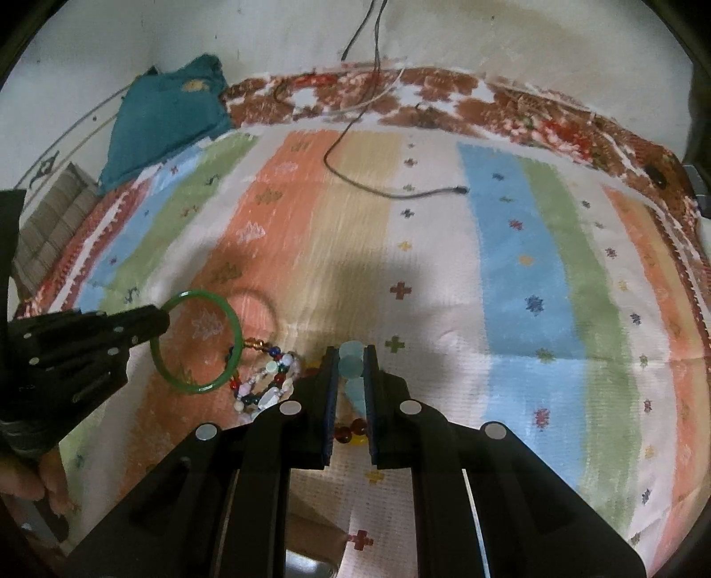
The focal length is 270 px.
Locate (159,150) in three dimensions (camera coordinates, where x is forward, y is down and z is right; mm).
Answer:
(478, -346, -481)

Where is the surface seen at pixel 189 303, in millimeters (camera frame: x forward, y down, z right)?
(266, 13, -184)

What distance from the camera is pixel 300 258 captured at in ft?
0.961

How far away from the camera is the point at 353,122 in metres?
0.476

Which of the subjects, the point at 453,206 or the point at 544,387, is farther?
the point at 453,206

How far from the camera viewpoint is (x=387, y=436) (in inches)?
2.73

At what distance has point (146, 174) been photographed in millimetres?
458

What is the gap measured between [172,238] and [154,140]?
417 mm

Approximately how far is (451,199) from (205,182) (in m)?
0.401

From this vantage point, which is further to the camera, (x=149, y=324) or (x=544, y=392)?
(x=544, y=392)

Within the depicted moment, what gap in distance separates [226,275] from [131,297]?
0.155 metres

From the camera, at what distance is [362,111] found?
50.2cm

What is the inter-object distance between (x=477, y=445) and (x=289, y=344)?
20.1 cm

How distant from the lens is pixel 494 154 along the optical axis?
1.314 ft

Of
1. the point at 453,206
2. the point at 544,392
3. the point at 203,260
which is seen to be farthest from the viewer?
the point at 453,206

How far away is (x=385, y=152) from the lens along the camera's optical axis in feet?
1.310

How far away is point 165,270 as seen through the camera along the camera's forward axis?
0.292 meters
